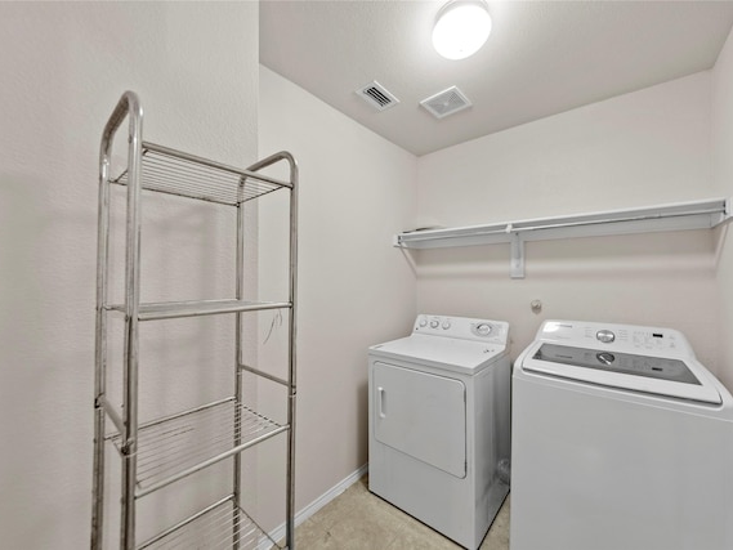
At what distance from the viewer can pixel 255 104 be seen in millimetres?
1250

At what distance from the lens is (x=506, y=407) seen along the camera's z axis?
1.98m

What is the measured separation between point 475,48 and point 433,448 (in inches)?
77.2

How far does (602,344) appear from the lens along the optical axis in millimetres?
1648

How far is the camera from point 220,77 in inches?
45.3

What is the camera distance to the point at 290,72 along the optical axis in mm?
1675

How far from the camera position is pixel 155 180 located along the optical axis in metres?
0.99

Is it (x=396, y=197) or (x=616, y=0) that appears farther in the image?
(x=396, y=197)

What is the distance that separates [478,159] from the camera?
7.89 ft

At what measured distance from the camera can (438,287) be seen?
2582mm

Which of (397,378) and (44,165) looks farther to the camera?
(397,378)

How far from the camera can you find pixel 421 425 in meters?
1.75

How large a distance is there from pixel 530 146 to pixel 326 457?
2.48 m

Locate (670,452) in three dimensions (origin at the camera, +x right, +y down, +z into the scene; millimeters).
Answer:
(1041, 608, 1065)

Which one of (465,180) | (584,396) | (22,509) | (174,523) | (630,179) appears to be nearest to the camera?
(22,509)

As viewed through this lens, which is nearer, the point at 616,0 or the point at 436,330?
the point at 616,0

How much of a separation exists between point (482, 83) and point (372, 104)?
65 centimetres

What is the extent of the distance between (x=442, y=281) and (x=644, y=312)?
1.25 metres

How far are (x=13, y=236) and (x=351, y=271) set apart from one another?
153cm

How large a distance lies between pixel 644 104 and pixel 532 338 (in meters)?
1.52

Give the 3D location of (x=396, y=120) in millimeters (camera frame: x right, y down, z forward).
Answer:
(205, -1074, 2145)

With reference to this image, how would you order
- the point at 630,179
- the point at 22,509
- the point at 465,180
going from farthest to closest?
the point at 465,180 > the point at 630,179 > the point at 22,509

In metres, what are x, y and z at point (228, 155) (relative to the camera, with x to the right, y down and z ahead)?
(-0.52, -0.45, 1.16)
